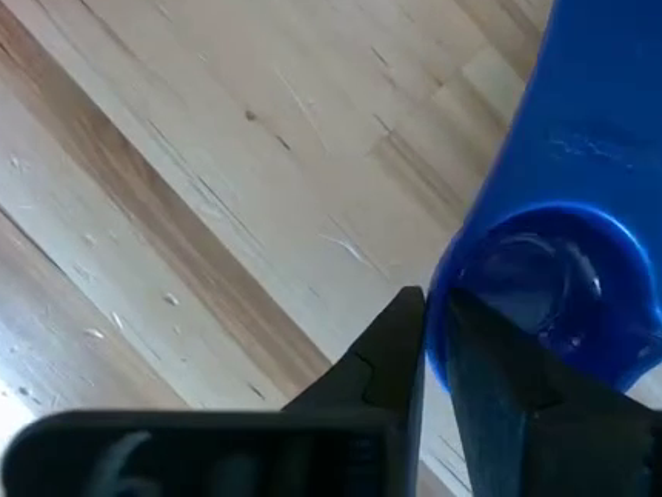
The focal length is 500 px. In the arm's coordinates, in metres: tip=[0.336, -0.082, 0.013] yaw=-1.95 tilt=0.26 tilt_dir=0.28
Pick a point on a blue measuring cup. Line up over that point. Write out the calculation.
Blue measuring cup: at (559, 276)
Going straight down, the gripper lands at: (446, 283)
Error right in the picture ≈ 0.026 m
Error up in the picture ≈ 0.007 m
Picture right, in the arm's axes = (cos(yaw), sin(yaw)) = (cos(-1.95), sin(-1.95)) = (-0.370, -0.929)
Picture up, in the arm's axes = (-sin(yaw), cos(yaw)) = (0.929, -0.370)
Move = error right * picture right + error up * picture up = 0.026 * (-0.370, -0.929) + 0.007 * (0.929, -0.370) = (-0.003, -0.027) m
Goal = tip + move = (0.336, -0.082) + (-0.003, -0.027) = (0.333, -0.109) m
Length of the move = sqrt((-0.003)^2 + (-0.027)^2) = 0.027 m
Lined up already (within 0.02 m)? 0.027 >= 0.02, so no
